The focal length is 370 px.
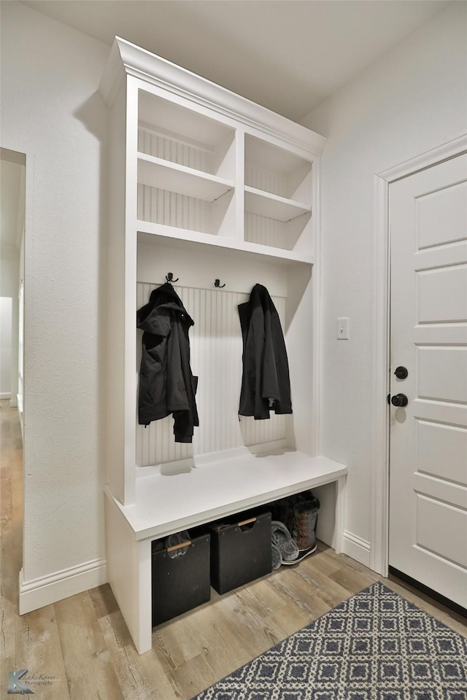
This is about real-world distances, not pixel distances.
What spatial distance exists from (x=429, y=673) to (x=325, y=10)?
2831 mm

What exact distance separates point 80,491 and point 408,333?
1.86m

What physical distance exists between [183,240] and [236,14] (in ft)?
3.50

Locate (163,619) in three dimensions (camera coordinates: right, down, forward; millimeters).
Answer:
(-312, 1206, 1643)

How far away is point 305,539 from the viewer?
2.14m

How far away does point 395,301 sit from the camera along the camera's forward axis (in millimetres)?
1939

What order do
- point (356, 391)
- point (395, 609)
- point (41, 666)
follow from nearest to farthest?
point (41, 666) → point (395, 609) → point (356, 391)

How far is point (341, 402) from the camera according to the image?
2.23 metres

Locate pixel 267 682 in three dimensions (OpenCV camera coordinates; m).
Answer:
(0.12, 1.22, 1.35)

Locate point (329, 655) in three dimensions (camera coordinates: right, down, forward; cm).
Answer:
(38, 121, 146)

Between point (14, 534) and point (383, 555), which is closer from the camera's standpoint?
point (383, 555)

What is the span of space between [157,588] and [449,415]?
60.6 inches

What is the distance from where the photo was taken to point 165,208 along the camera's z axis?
2088 mm

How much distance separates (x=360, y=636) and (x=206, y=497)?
863 millimetres

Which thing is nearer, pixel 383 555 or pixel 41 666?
pixel 41 666

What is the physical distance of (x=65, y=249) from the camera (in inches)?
71.3

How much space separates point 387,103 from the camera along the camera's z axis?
6.42ft

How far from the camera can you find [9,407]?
23.2 feet

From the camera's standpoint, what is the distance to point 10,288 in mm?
7027

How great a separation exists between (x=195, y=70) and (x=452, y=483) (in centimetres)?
256

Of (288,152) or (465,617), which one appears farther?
(288,152)

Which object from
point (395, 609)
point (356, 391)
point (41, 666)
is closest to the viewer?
point (41, 666)

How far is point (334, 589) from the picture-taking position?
6.10ft
